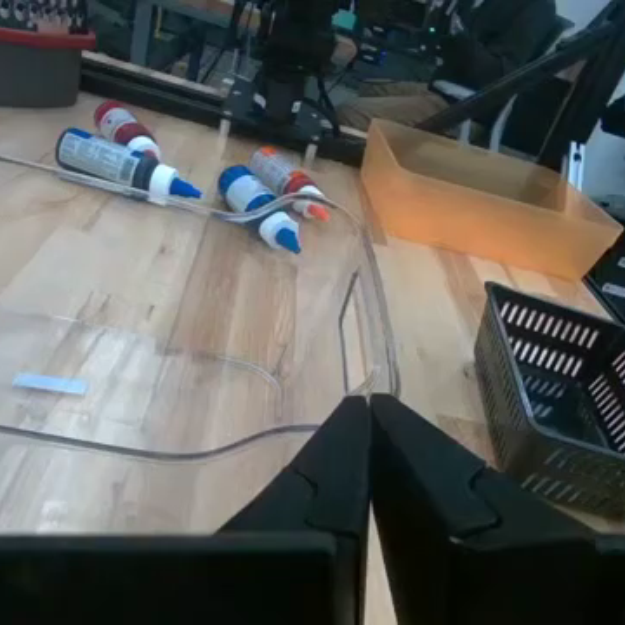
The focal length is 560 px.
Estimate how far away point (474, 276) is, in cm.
54.7
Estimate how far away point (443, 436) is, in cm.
8.5
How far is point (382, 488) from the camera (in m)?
0.09
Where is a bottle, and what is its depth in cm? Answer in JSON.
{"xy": [87, 155], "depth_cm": 46.0}
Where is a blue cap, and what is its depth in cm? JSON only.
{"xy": [184, 190], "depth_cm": 47.5}
